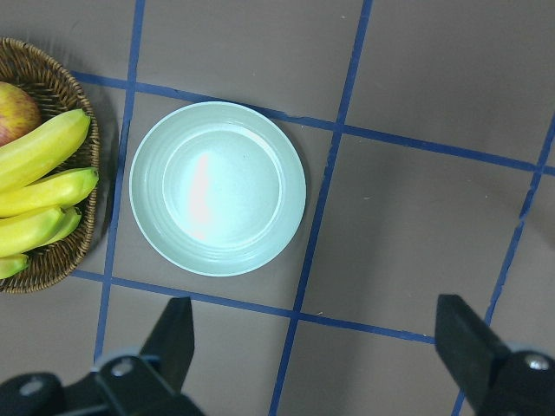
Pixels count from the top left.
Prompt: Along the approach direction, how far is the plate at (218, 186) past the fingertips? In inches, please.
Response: Approximately 12.3in.

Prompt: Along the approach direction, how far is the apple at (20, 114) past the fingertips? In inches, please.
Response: Approximately 10.1in.

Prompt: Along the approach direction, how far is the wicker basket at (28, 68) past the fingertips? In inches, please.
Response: Approximately 11.9in.

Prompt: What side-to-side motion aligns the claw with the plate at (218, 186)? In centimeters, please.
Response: Left by 9.4cm.

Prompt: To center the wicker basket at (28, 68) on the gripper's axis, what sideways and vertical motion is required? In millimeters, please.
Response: Left by 294mm, up by 127mm.

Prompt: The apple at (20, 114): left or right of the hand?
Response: Left.

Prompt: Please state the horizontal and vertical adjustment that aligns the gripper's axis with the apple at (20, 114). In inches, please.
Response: Left by 11.0in, up by 3.1in.

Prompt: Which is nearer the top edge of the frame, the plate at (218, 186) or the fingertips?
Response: The plate at (218, 186).

